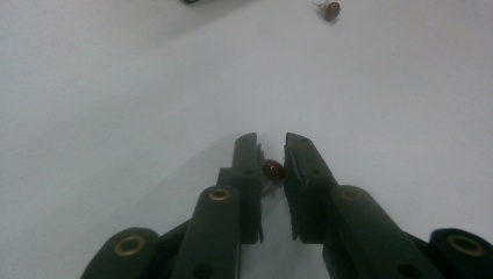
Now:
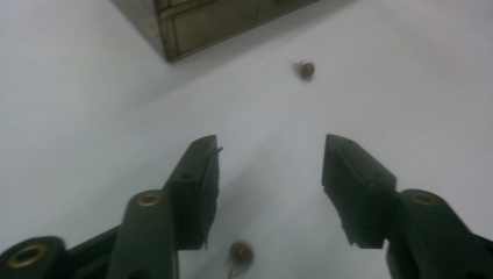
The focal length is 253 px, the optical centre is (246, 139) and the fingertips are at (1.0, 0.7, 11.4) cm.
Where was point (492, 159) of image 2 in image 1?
out of view
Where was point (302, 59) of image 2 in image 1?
[326, 1]
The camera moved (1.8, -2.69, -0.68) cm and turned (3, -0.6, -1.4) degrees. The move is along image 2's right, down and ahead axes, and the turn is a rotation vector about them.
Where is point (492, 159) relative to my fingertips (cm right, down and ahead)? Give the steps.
In image 1: out of view, so can't triangulate
Depth ≈ 16.6 cm
Right of the camera ≈ 16.3 cm
Down from the camera ≈ 1.3 cm
Offset = (right, down, depth) - fingertips = (16.3, 1.3, 16.6) - (1.0, 0.7, 11.4) = (15.3, 0.6, 5.2) cm
Between the fingers? no
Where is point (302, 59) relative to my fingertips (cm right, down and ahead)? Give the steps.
In image 1: (326, 1)
Lens distortion: small
Corrected for the turn = (326, 1) rotated by (-3, 0.6, 1.4) degrees = (330, 19)
Shift in y = 19 - 59 = -40 px
Pixels from centre = 19 - 139 = -120 px
Depth = (focal length · move down - pixels from centre · move ahead) / shift = (253 · (-2.69) - (-120) · (-0.68)) / (-40) = (-680.57 - 81.6) / (-40) = -762.17 / (-40) = 19.1 cm
Right of the camera = (x - centre x) · depth / focal length = (302 - 246) · 19.1 / 253 = 4.2 cm
Down from the camera = (y - centre y) · depth / focal length = (59 - 139) · 19.1 / 253 = -6.0 cm
Offset = (right, down, depth) - fingertips = (4.2, -6.0, 19.1) - (1.0, 0.7, 11.4) = (3.2, -6.7, 7.7) cm
Between the fingers? no
